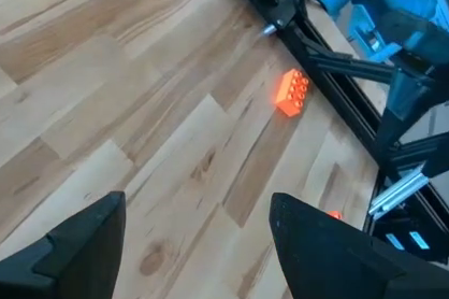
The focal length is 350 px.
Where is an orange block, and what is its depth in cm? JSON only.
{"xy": [293, 87], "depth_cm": 49.1}
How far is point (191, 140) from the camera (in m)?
0.389
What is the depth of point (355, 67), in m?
0.512
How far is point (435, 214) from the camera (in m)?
0.614
